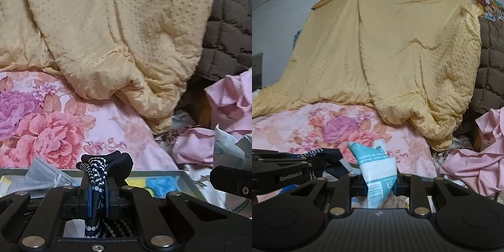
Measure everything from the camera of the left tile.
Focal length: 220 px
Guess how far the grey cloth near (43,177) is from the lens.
Around 0.305 m
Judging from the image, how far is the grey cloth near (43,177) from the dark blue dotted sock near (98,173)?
Around 0.205 m
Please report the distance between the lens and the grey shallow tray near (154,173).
Around 0.425 m
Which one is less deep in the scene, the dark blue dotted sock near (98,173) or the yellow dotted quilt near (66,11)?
The dark blue dotted sock
